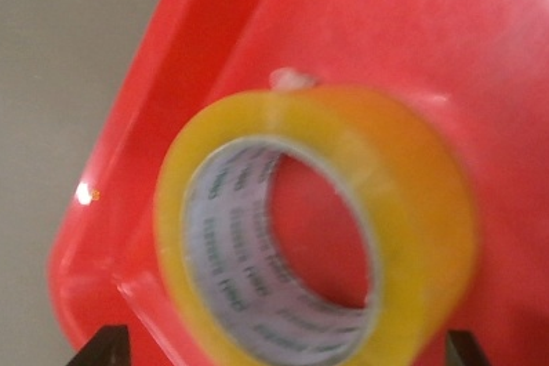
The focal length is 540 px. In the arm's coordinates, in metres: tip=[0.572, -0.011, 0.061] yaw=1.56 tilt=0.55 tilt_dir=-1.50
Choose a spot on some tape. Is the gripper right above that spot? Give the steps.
Tape: pixel (311, 355)
Going straight down, the gripper lands at: (376, 275)
Offset right in the picture ≈ -0.006 m
Offset up in the picture ≈ -0.016 m
Picture right, in the arm's axes = (cos(yaw), sin(yaw)) = (cos(1.56), sin(1.56)) = (0.011, 1.000)
Picture up, in the arm's axes = (-sin(yaw), cos(yaw)) = (-1.000, 0.011)
Move = offset right * picture right + offset up * picture up = -0.006 * (0.011, 1.000) + (-0.016) * (-1.000, 0.011) = (0.016, -0.006) m
New position = tip + move = (0.572, -0.011) + (0.016, -0.006) = (0.588, -0.017) m
Length of the move = sqrt(0.016^2 + (-0.006)^2) = 0.017 m
Lined up (within 0.02 m)? 0.017 < 0.02, so yes
